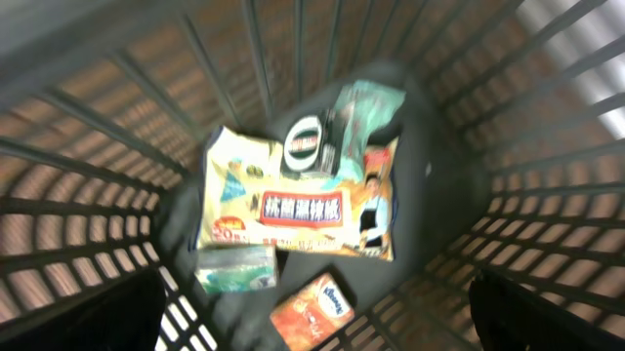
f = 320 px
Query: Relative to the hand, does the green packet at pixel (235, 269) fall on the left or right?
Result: Should be left.
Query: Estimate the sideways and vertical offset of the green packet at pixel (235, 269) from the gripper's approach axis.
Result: Move the gripper 7.3 centimeters to the left and 13.7 centimeters down.
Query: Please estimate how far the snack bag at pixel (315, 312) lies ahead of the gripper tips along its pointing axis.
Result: 15.6 centimeters ahead.
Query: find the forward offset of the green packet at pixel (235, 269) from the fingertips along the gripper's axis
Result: Approximately 15.7 centimeters.
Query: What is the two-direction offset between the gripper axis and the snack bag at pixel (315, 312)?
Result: Aligning the claw with the snack bag at pixel (315, 312) in the tool frame takes 0.2 centimeters to the right and 19.3 centimeters down.
